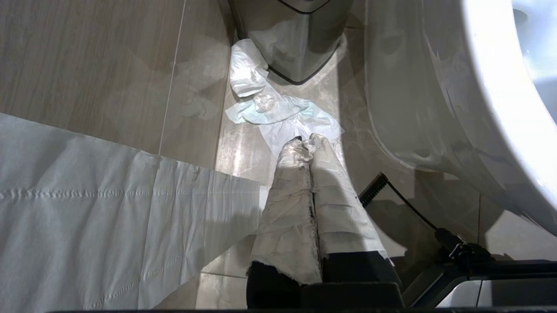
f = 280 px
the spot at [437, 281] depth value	434 millimetres
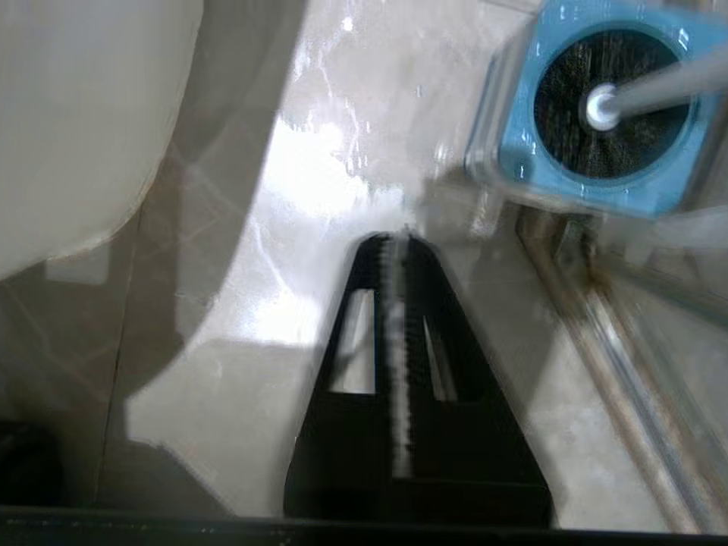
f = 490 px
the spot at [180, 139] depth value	438 millimetres
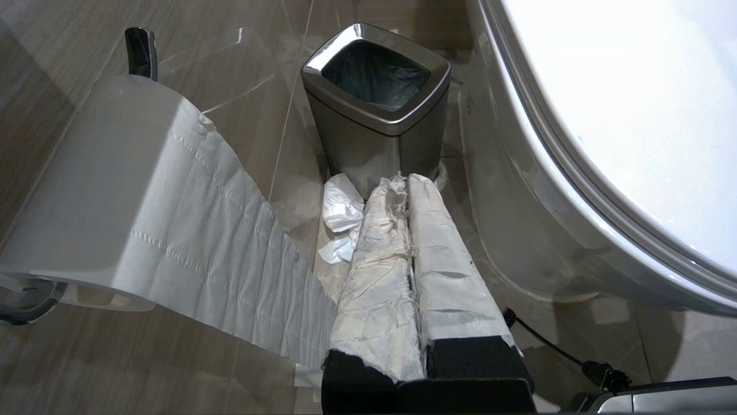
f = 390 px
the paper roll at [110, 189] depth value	177 millimetres
